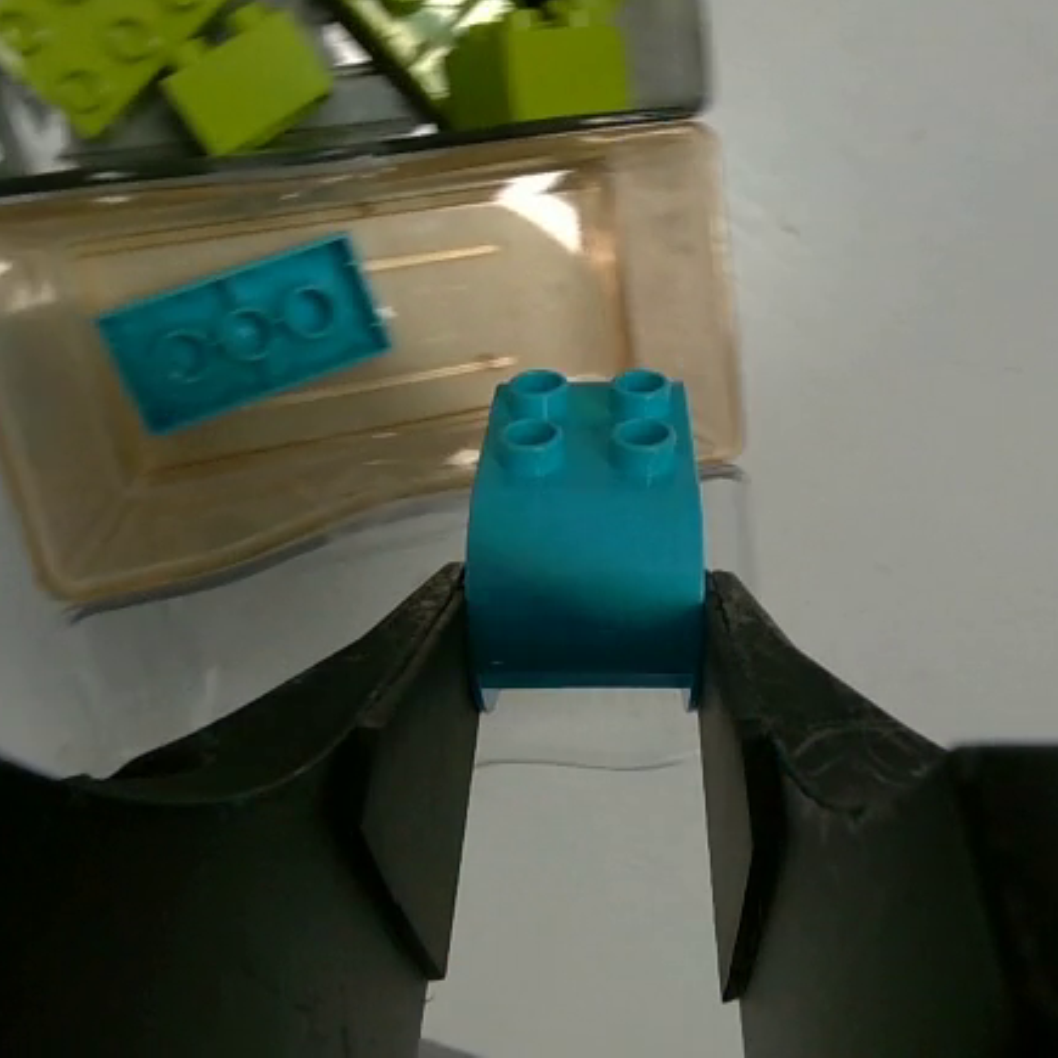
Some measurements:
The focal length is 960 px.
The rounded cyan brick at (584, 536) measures 32 millimetres across.
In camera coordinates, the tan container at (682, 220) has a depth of 233 millimetres.
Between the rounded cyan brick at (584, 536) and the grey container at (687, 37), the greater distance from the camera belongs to the grey container.
